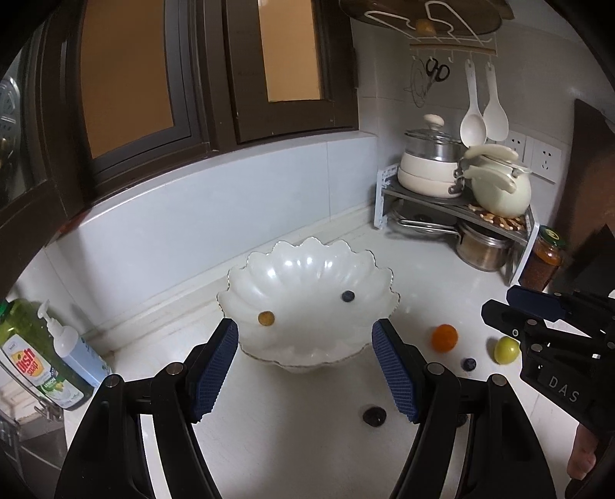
1. Along the optical axis, what's the offset from the blueberry at (348, 296) to the white scalloped bowl at (308, 265) in cm?
6.3 cm.
2. Is the small amber fruit at (266, 318) out past 20 cm from the camera? Answer yes or no.
Yes.
3. Compared with the corner rack at (454, 207), is the orange fruit at (444, 338) closer to the camera? Answer yes or no.
Yes.
4. When you look at this picture and think about how far things are from the camera, which would you say is nearer, the pale kettle at (500, 188) or the dark fruit at (375, 415)?
The dark fruit.
5. How far away from the viewer does pixel (386, 105) sit in cm?
50.3 cm.
6. between pixel (276, 439) and pixel (459, 283) which is further from camera
Pixel (459, 283).
7. Who's farther from the camera here, pixel (328, 304) or pixel (341, 448)?
Pixel (328, 304).
